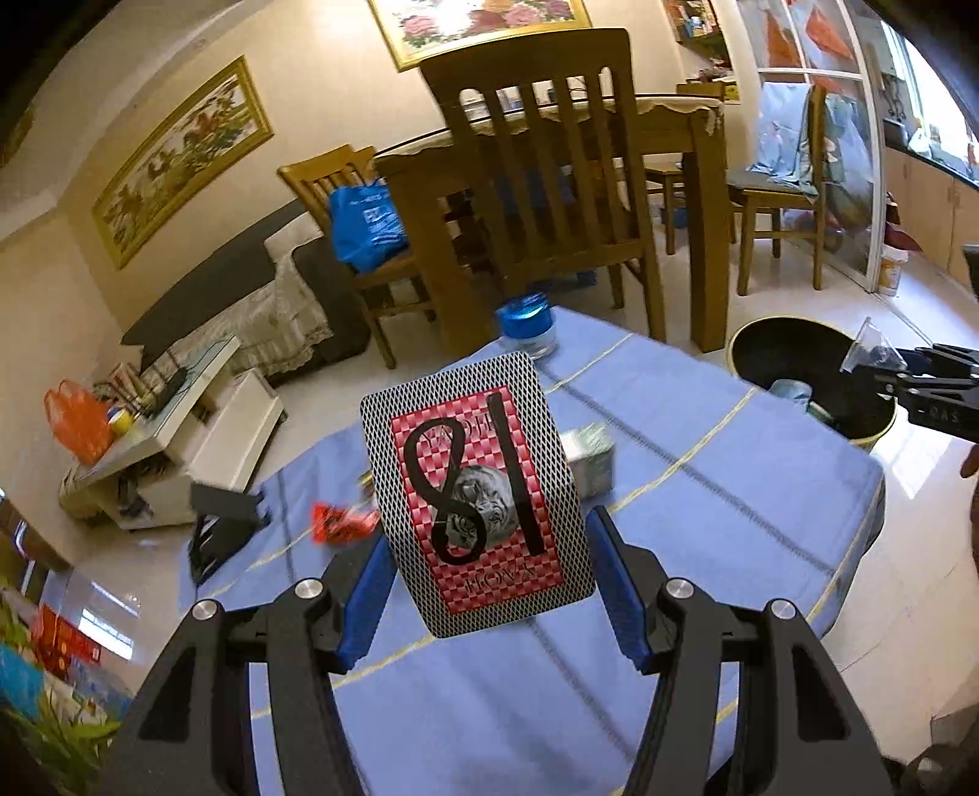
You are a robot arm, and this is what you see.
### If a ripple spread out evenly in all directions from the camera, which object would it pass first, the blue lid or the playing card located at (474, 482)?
the playing card

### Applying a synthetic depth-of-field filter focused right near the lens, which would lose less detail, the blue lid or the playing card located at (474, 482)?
the playing card

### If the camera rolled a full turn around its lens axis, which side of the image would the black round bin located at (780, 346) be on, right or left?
right

